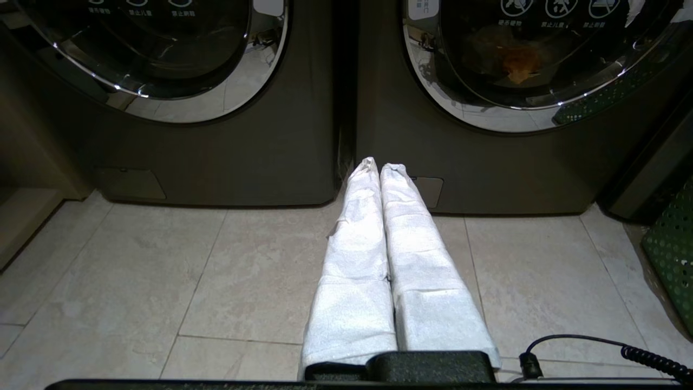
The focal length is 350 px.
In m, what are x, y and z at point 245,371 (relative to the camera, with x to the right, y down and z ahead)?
(-0.199, 0.343, 0.700)

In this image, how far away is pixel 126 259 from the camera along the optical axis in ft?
2.887

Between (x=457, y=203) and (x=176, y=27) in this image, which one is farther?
(x=457, y=203)

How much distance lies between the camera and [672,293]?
781 mm

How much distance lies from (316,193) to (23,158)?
740 mm

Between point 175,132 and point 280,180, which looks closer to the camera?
point 175,132

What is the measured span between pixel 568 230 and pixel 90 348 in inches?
46.12

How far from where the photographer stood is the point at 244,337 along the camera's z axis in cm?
74.8

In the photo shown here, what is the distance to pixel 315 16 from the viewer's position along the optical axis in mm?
638

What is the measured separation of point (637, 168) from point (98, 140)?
1.298m

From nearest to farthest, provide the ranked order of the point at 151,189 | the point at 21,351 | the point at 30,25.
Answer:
the point at 30,25, the point at 21,351, the point at 151,189

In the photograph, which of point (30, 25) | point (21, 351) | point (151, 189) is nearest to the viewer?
point (30, 25)

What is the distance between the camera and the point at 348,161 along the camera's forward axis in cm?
99.5

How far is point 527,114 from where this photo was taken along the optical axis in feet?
2.369

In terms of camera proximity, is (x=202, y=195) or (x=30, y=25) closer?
(x=30, y=25)

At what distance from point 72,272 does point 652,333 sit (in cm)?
132.6

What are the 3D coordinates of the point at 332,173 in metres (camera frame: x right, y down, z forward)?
(-0.036, -0.068, 0.922)

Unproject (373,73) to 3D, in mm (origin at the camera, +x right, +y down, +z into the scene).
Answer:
(54, -248, 698)

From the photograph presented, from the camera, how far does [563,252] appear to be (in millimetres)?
893

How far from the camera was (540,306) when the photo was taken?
31.18 inches

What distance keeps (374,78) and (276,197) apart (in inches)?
16.77

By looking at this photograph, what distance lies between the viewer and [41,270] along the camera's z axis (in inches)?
33.69

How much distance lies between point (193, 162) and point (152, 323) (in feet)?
1.237
